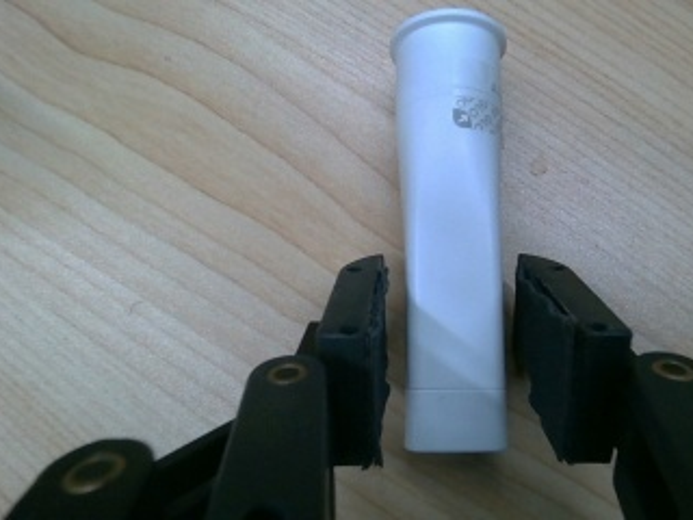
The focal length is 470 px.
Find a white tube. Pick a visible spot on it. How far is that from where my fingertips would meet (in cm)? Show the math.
Where the fingertips would meet: at (447, 287), depth ≈ 11.2 cm
White tube: at (451, 217), depth ≈ 9.3 cm
Ahead = object depth − fingertip depth = 9.3 − 11.2 = -1.9 cm
Right of the fingertips ≈ -0.1 cm
Down from the fingertips ≈ -1.5 cm
Total distance = √(ahead² + right² + down²) = √((-1.9)² + (-0.1)² + (-1.5)²) = 2.4 cm
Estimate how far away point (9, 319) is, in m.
0.111
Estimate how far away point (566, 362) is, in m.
0.070
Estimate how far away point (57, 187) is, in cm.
11.6
